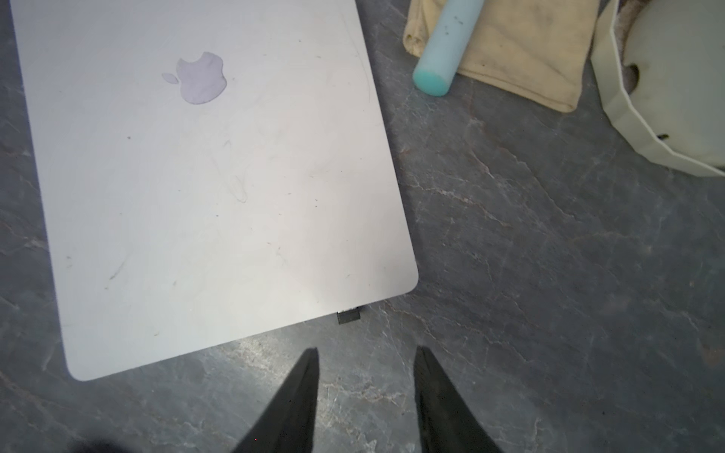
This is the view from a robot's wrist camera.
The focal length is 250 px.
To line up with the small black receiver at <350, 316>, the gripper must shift left.
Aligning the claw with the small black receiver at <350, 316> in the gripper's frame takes 0.4in left and 1.5in down.
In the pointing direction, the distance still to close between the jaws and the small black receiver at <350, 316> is 2.4in.
